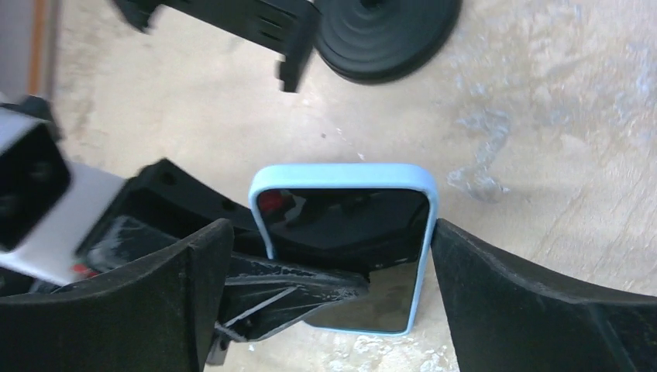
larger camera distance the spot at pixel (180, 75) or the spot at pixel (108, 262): the spot at pixel (180, 75)
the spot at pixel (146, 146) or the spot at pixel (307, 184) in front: the spot at pixel (307, 184)
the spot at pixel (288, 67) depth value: 0.12 meters
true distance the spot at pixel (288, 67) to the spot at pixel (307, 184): 0.04 meters
